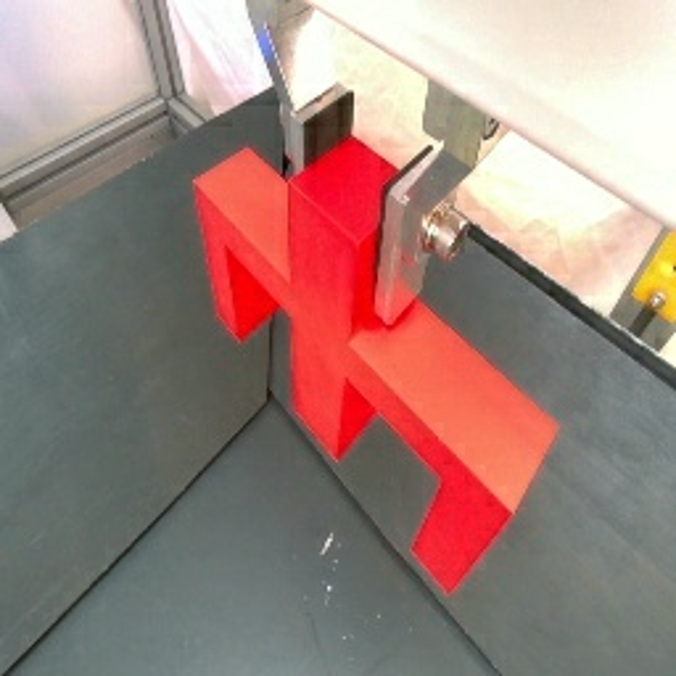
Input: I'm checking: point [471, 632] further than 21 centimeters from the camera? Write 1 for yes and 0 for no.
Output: 1
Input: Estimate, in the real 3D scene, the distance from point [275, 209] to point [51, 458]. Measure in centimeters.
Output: 26.8 centimeters
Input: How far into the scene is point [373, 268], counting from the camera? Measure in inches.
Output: 5.3 inches
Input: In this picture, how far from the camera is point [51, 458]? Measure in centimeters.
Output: 32.2 centimeters
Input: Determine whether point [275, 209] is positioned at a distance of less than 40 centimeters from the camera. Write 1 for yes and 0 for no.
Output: 1
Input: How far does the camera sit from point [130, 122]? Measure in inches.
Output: 28.2 inches
